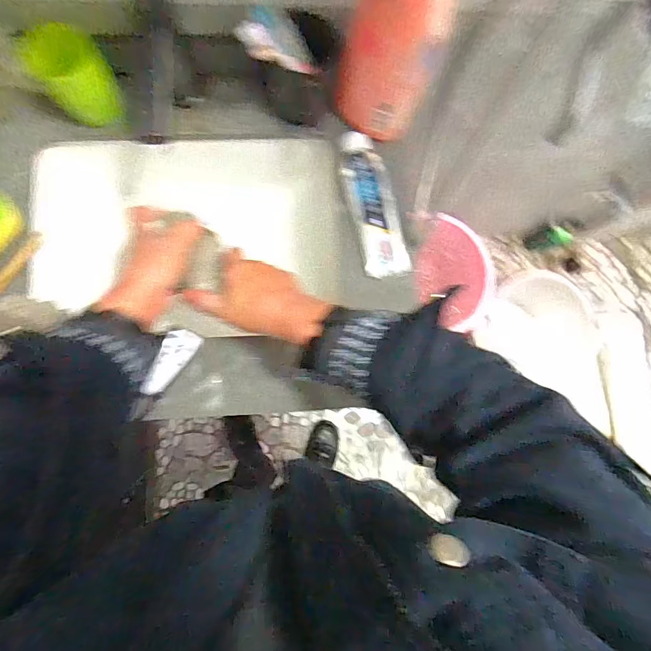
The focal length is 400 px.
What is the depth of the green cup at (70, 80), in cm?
49.4
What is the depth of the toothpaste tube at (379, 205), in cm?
52.4
